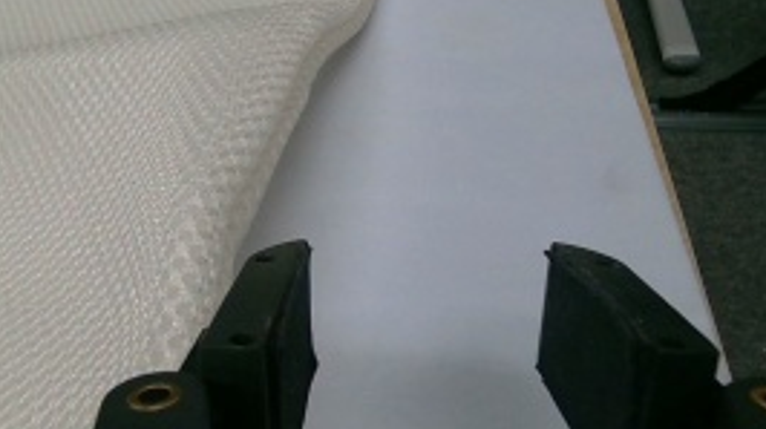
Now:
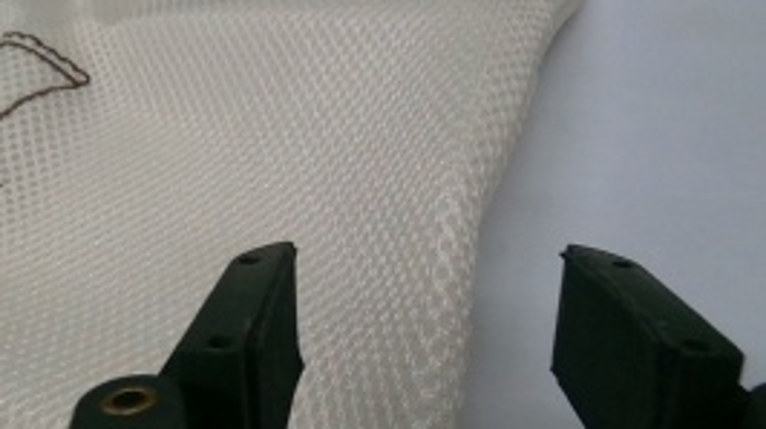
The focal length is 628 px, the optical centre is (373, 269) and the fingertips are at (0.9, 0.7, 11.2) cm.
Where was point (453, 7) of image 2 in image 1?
[211, 30]
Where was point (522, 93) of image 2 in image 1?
[279, 103]
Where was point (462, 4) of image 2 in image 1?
[220, 27]
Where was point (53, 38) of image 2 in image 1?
out of view
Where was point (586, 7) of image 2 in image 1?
[371, 25]
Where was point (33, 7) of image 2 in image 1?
out of view
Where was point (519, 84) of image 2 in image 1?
[273, 95]
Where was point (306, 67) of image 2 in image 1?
[71, 110]
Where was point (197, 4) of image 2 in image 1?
out of view
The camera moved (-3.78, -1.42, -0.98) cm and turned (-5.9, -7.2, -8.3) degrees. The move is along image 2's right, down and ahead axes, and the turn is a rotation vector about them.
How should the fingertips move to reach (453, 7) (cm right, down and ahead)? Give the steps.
Same point in image 1: (211, 30)
Lens distortion: small
With the camera's turn undone = (211, 30) rotated by (5.9, 7.2, 8.3) degrees = (329, -57)
Parallax in x = 329 - 453 = -124 px
Pixels from centre = 329 - 373 = -44 px
Depth = (focal length * move right - pixels from centre * move ahead) / parallax = (628 * (-3.78) - (-44) * (-0.98)) / (-124) = (-2373.84 - 43.12) / (-124) = -2416.96 / (-124) = 19.5 cm
Right of the camera = (x - centre x) * depth / focal length = (453 - 373) * 19.5 / 628 = 2.5 cm
Down from the camera = (y - centre y) * depth / focal length = (7 - 269) * 19.5 / 628 = -8.1 cm
From the fingertips = (right, down, depth) - fingertips = (2.5, -8.1, 19.5) - (0.9, 0.7, 11.2) = (1.6, -8.8, 8.3) cm
Is that point where the fingertips would close? no
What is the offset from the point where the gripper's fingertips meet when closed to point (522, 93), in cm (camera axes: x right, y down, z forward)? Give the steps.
Same point in image 1: (279, 103)
Lens distortion: small
With the camera's turn undone = (279, 103) rotated by (5.9, 7.2, 8.3) degrees = (387, 27)
Parallax in x = 387 - 522 = -135 px
Pixels from centre = 387 - 373 = 14 px
Depth = (focal length * move right - pixels from centre * move ahead) / parallax = (628 * (-3.78) - 14 * (-0.98)) / (-135) = (-2373.84 - (-13.72)) / (-135) = -2360.12 / (-135) = 17.5 cm
Right of the camera = (x - centre x) * depth / focal length = (522 - 373) * 17.5 / 628 = 4.2 cm
Down from the camera = (y - centre y) * depth / focal length = (93 - 269) * 17.5 / 628 = -4.9 cm
From the fingertips = (right, down, depth) - fingertips = (4.2, -4.9, 17.5) - (0.9, 0.7, 11.2) = (3.3, -5.6, 6.3) cm
Is that point where the fingertips would close? no
